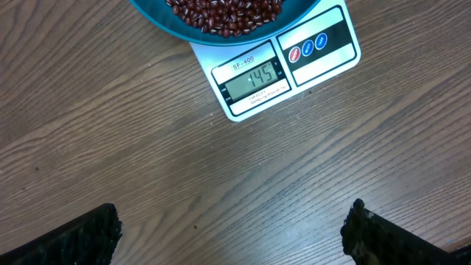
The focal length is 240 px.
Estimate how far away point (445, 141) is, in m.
0.272
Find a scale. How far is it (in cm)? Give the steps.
Location: (259, 72)
Opposite edges: (210, 83), (356, 36)
Apparent size = √((356 − 210)² + (83 − 36)²) = 153 px
Actual size ≈ 15.5 cm
Distance = focal length × actual size / apparent size = 240 × 15.5 / 153 = 24.3 cm
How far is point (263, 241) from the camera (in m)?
0.302
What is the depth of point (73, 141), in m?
0.286
